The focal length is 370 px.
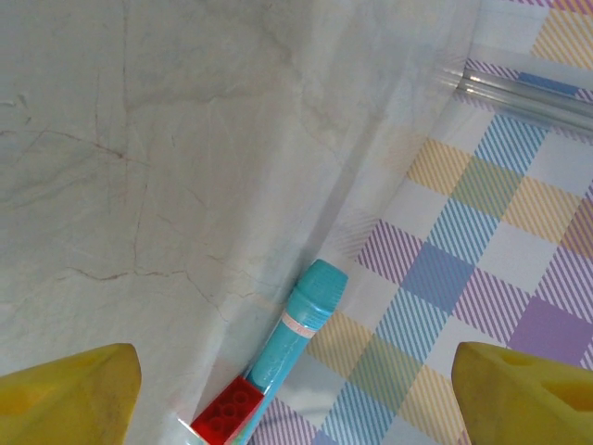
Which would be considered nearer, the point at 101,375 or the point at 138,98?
the point at 101,375

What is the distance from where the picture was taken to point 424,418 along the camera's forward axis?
54.8 cm

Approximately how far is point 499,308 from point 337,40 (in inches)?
20.33

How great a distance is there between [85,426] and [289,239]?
231mm

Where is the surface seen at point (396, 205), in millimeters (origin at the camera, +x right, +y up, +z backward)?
(186, 33, -646)

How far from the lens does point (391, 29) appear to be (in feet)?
0.884

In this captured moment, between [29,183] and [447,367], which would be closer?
[29,183]

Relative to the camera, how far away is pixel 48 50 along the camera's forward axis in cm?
9.3

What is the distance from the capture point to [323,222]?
0.352m

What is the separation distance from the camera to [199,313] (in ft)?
0.746

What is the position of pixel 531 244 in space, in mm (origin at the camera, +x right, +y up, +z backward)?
(382, -33, -573)

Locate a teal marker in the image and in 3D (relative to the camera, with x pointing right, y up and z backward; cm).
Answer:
[299,324], at (0.8, -9.6, -34.8)

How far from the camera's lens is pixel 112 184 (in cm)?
12.9

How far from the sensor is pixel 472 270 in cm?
58.6

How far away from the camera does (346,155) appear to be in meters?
0.319

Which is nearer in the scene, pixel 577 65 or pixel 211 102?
pixel 211 102

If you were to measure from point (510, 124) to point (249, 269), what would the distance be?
23.31 inches

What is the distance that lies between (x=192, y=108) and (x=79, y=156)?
0.155 ft
